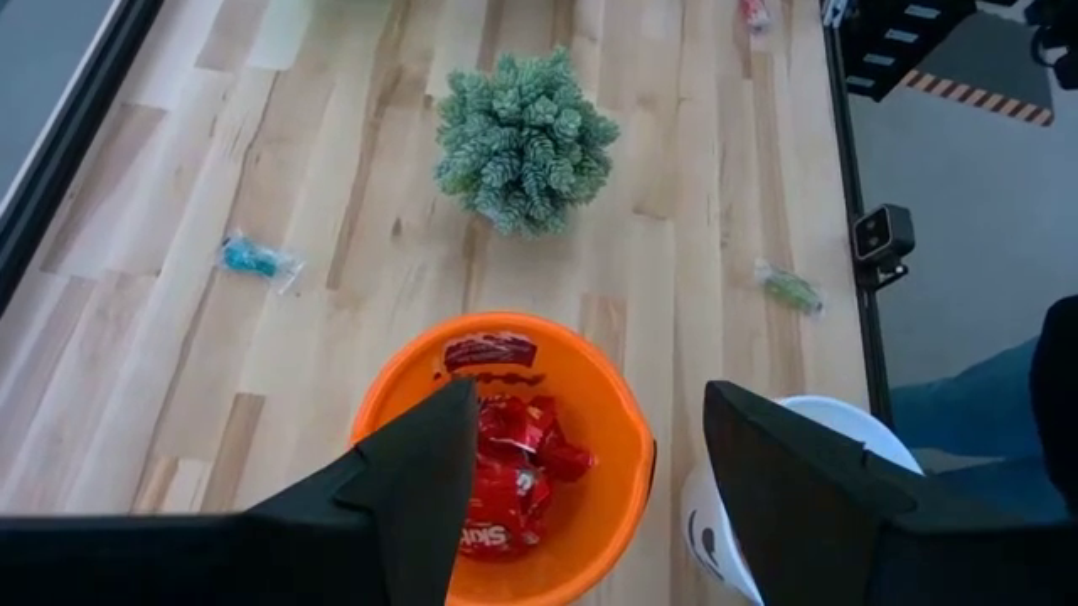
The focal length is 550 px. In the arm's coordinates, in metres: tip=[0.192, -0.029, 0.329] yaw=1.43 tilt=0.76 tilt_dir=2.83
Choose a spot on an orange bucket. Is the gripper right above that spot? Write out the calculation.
Orange bucket: pixel (526, 356)
Spot straight below the gripper: (498, 496)
Error right in the picture ≈ 0.015 m
Error up in the picture ≈ 0.087 m
Picture right, in the arm's axes = (cos(yaw), sin(yaw)) = (cos(1.43), sin(1.43)) = (0.140, 0.990)
Picture up, in the arm's axes = (-sin(yaw), cos(yaw)) = (-0.990, 0.140)
Move = error right × picture right + error up × picture up = 0.015 × (0.140, 0.990) + 0.087 × (-0.990, 0.140) = (-0.084, 0.027) m
Goal = tip + move = (0.192, -0.029) + (-0.084, 0.027) = (0.108, -0.002) m
Distance to move = √((-0.084)² + 0.027²) = 0.088 m
Lined up (within 0.02 m)? 0.088 ≥ 0.02, so no
